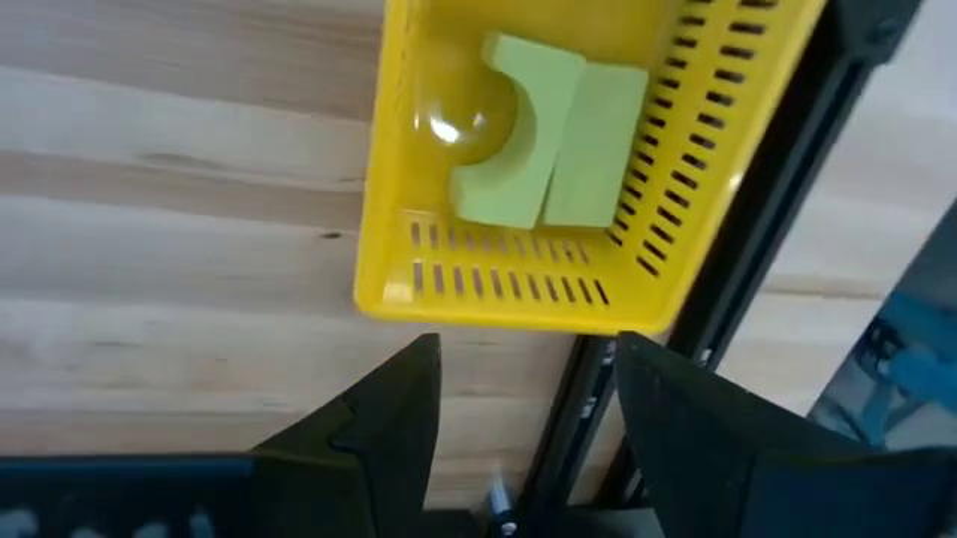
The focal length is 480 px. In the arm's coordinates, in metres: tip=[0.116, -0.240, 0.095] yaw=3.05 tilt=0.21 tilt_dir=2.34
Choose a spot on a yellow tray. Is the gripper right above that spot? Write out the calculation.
Yellow tray: at (494, 277)
Spot straight below the gripper: (484, 225)
Offset right in the image ≈ 0.003 m
Offset up in the image ≈ -0.017 m
Image right, in the arm's axes = (cos(yaw), sin(yaw)) = (cos(3.05), sin(3.05)) = (-0.996, 0.091)
Image up, in the arm's axes = (-sin(yaw), cos(yaw)) = (-0.091, -0.996)
Move = offset right · image right + offset up · image up = 0.003 · (-0.996, 0.091) + (-0.017) · (-0.091, -0.996) = (-0.001, 0.017) m
Target = tip + move = (0.116, -0.240) + (-0.001, 0.017) = (0.115, -0.223) m
Distance to move = √((-0.001)² + 0.017²) = 0.017 m
Lined up (within 0.02 m)? 0.017 < 0.02, so yes
